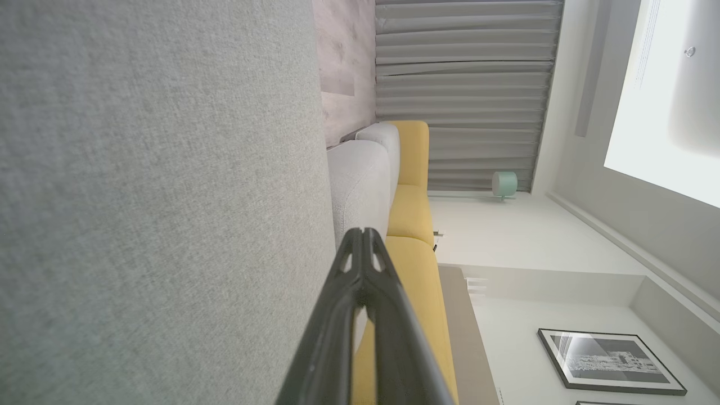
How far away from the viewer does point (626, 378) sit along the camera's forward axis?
1387mm

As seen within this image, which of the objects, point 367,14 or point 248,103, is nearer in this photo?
point 248,103

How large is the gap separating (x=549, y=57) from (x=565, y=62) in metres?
0.166

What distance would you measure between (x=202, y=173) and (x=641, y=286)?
2.693m

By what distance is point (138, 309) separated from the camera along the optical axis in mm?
109

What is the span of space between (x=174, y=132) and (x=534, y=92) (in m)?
3.942

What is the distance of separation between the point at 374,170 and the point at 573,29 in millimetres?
3342

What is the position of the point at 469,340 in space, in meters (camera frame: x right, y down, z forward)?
(0.552, 0.634, 1.366)

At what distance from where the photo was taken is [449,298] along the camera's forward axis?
1.672 meters

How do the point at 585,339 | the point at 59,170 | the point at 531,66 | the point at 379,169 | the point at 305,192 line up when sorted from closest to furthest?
1. the point at 59,170
2. the point at 305,192
3. the point at 379,169
4. the point at 585,339
5. the point at 531,66

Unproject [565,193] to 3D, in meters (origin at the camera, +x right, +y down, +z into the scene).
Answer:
(2.429, -0.240, 3.187)

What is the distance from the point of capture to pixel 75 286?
0.288 feet

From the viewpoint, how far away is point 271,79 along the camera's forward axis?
0.207 metres

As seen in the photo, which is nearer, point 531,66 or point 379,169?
point 379,169

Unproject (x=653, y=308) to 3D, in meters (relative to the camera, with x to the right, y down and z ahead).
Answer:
(1.956, 0.631, 1.718)

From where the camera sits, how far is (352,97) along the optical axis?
2160 millimetres

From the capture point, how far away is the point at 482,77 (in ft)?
10.399

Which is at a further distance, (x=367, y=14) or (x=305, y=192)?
(x=367, y=14)

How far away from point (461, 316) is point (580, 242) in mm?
1531

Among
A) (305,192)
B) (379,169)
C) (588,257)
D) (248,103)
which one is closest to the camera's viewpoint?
(248,103)

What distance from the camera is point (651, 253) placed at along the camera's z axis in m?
2.012

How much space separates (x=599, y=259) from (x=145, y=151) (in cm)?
270.9

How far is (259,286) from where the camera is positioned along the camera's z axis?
19.2 cm
